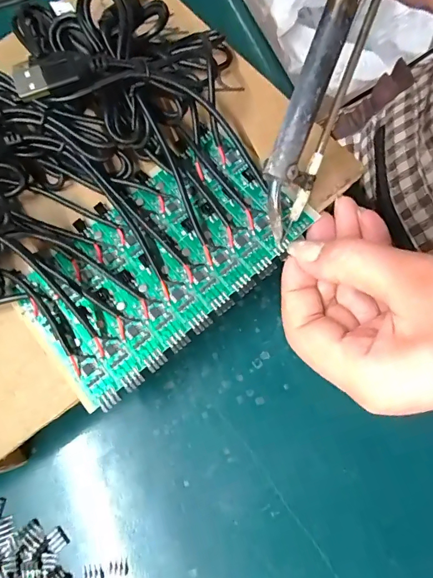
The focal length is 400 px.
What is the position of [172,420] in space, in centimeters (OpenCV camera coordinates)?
(-2.3, 6.9, 21.1)

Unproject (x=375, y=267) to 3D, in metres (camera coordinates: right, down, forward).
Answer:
(0.063, -0.008, 0.161)

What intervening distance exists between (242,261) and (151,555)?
14.9 cm

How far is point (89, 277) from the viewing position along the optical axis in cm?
19.8

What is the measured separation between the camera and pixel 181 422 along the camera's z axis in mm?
210

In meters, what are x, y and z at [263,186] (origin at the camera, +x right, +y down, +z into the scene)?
(0.024, -0.051, 0.205)

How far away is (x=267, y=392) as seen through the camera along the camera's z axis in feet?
0.69

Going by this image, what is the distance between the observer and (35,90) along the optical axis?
174 mm

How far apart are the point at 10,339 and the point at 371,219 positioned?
0.18 metres

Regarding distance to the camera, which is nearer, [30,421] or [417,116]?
[30,421]

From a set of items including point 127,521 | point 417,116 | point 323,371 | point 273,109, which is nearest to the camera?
point 323,371

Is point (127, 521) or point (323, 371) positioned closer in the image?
point (323, 371)

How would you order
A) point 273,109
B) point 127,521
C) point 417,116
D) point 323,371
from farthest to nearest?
point 417,116, point 273,109, point 127,521, point 323,371

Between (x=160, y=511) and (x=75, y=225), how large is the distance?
150 mm

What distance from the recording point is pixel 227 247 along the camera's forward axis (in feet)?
0.65

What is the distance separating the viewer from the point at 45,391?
0.608 ft

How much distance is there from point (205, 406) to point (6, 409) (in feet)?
0.31

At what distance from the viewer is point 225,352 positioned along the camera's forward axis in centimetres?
21.8

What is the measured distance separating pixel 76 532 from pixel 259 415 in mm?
109

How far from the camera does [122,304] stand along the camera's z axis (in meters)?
0.19

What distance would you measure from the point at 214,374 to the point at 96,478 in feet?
0.27

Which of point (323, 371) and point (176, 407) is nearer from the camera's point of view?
point (323, 371)

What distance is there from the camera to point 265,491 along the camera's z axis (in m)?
0.20
